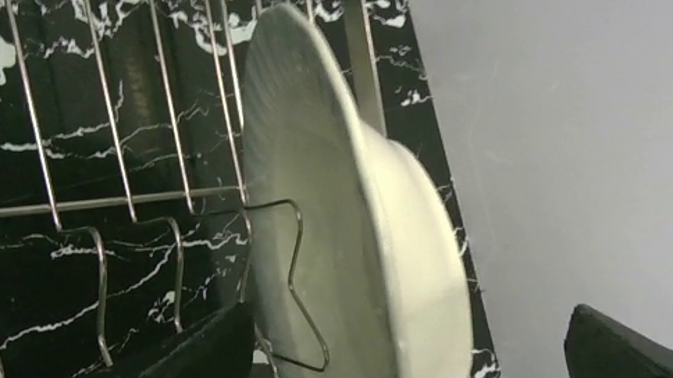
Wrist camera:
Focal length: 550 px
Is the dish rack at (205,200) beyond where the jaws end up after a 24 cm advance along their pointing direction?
No.

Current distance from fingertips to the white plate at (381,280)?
3.3 cm.

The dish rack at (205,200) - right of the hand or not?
No.

